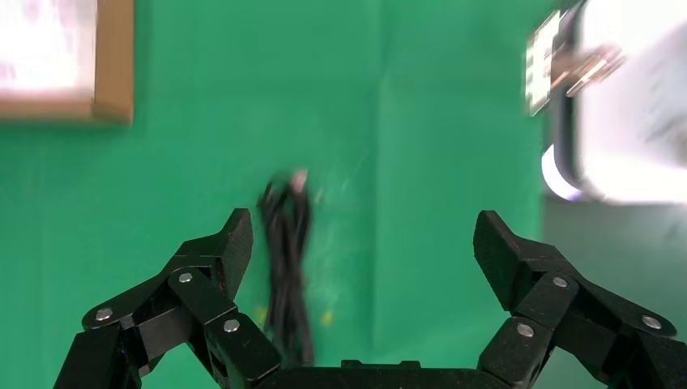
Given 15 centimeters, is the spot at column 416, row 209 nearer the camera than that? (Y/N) N
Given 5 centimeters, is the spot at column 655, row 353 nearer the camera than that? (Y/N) N
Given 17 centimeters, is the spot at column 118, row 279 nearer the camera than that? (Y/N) N
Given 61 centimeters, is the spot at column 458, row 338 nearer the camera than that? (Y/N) Y
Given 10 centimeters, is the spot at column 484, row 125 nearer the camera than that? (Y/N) N
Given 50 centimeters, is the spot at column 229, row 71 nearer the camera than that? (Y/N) Y
